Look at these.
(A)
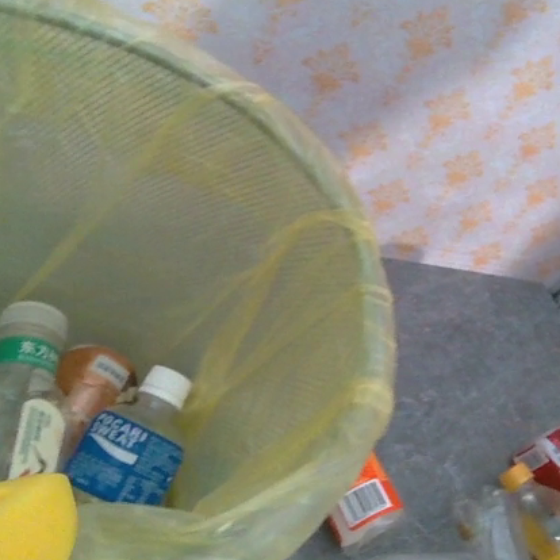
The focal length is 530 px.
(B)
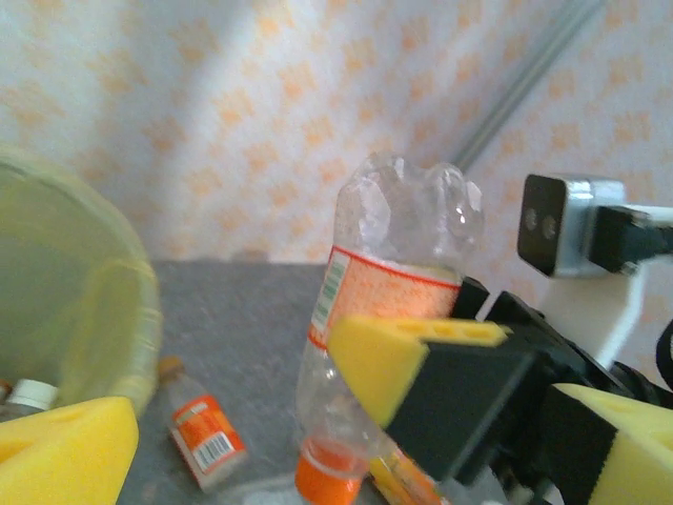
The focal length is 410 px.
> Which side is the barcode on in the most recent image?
Left.
